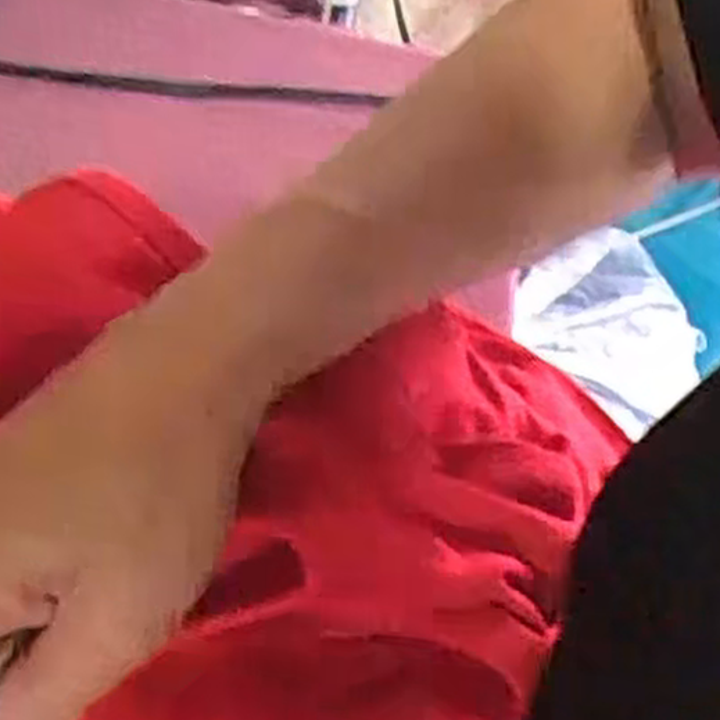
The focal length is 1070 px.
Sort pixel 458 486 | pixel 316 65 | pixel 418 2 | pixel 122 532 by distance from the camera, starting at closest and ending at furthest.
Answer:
1. pixel 122 532
2. pixel 458 486
3. pixel 316 65
4. pixel 418 2

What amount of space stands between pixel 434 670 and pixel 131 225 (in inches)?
6.01

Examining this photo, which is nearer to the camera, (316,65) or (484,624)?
(484,624)

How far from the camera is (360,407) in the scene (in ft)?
1.011

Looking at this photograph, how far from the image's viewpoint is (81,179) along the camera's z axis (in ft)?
1.006

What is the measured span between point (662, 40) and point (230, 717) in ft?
0.771

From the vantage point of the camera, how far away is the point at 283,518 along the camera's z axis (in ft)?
0.913

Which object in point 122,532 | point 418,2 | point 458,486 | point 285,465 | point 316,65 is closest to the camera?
point 122,532

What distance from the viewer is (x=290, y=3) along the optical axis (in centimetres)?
66.1

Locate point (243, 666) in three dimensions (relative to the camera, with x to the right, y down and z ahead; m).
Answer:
(-0.032, 0.085, 0.291)

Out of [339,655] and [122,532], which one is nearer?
[122,532]

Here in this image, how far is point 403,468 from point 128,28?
1.335 ft

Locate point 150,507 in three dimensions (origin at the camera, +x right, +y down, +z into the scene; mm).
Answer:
(-45, 32, 227)

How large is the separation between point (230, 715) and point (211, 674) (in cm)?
1.3

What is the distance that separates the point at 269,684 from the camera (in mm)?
294

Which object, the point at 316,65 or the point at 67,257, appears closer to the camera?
the point at 67,257

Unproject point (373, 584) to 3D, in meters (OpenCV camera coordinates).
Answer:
(0.004, 0.062, 0.296)

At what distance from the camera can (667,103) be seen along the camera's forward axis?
1.141 ft

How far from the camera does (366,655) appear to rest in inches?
11.78

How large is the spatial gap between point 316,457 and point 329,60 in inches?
15.49

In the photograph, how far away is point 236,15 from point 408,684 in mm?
437

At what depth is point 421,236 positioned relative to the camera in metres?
0.311

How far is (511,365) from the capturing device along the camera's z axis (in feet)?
1.255
